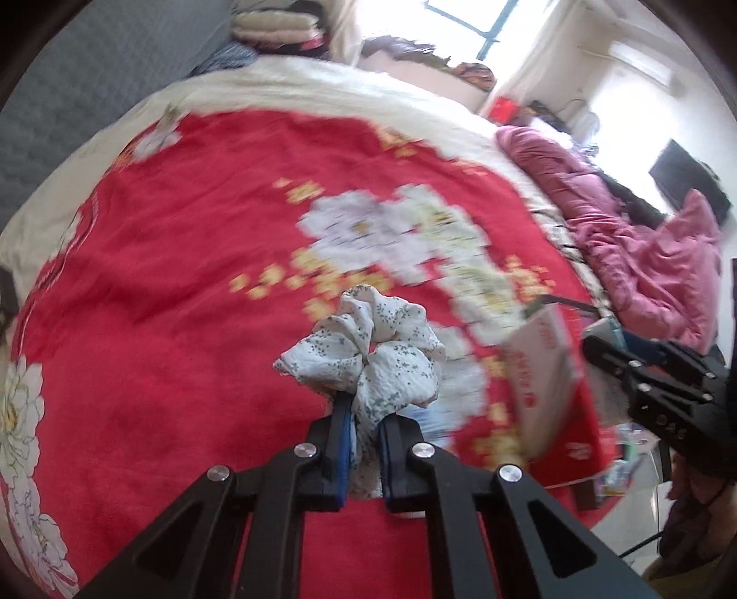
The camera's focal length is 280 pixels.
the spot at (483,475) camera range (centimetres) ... 6.7
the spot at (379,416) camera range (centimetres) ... 9.7
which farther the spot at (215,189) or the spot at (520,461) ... spot at (215,189)
